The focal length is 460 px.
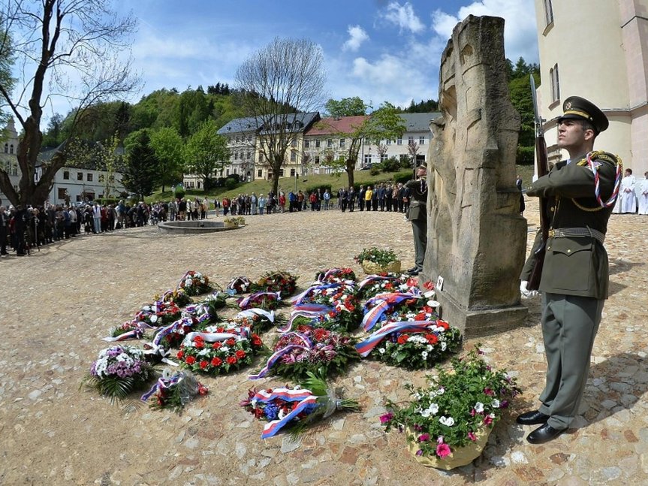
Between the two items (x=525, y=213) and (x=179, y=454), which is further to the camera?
(x=525, y=213)

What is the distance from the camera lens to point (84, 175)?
79909 millimetres

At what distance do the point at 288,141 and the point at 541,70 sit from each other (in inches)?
844

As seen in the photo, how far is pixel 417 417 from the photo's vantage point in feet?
11.8

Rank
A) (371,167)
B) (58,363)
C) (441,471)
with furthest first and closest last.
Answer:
(371,167) > (58,363) > (441,471)

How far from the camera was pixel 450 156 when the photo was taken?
6489mm

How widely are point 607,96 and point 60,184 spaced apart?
7738 cm

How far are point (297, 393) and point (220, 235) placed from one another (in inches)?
563

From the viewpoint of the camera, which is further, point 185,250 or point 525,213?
point 525,213

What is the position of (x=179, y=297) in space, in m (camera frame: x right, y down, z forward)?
(-2.62, 0.98, 8.41)

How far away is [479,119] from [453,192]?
118cm

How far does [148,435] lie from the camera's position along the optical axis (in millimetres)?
4702

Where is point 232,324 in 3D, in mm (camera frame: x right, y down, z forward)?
(-1304, 1157, 6603)

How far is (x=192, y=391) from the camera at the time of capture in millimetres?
5241

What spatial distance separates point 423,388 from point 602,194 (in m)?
2.37

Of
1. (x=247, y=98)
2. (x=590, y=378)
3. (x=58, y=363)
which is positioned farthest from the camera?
(x=247, y=98)

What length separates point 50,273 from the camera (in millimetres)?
12625

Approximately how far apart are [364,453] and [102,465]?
96.4 inches

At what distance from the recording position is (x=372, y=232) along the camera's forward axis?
16.1m

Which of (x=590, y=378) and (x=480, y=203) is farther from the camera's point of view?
(x=480, y=203)

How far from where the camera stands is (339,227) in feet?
59.7

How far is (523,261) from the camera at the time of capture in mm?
5487

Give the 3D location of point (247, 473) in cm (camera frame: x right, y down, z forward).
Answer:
(-65, 195, 392)
